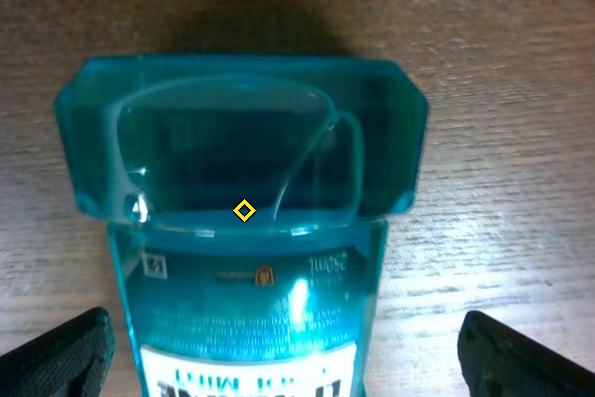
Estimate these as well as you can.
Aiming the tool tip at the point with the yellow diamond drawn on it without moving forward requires 0.008 meters left and 0.039 meters up.
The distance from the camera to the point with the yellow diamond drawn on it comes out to 0.072 meters.
